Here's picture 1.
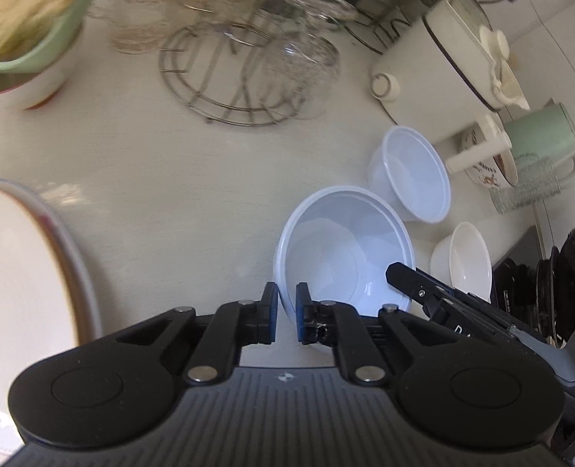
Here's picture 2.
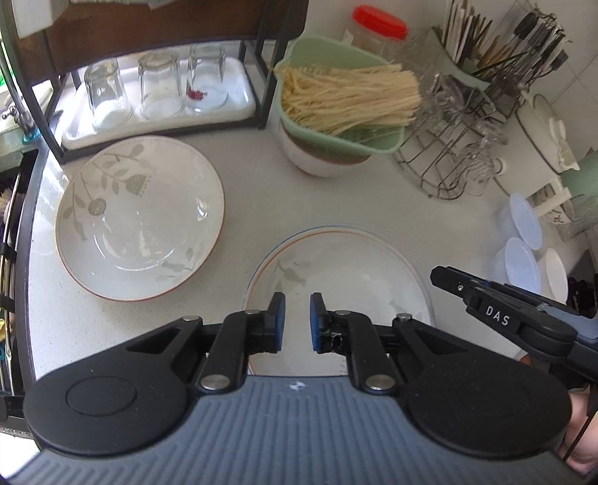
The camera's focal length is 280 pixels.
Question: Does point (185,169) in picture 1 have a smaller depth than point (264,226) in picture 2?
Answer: yes

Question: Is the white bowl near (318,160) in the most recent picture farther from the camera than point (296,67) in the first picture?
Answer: yes

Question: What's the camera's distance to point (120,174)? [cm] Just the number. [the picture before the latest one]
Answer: 20.0

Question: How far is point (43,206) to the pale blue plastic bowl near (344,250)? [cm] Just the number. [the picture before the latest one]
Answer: 23.3

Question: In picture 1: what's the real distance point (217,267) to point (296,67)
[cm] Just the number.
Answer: 17.5

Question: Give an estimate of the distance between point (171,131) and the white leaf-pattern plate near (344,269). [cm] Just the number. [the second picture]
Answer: 26.7

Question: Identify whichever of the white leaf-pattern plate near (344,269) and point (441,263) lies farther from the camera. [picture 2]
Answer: point (441,263)

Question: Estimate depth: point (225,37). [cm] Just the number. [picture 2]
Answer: 28.5

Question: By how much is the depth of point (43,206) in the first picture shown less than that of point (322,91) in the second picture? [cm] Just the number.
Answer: 11.3

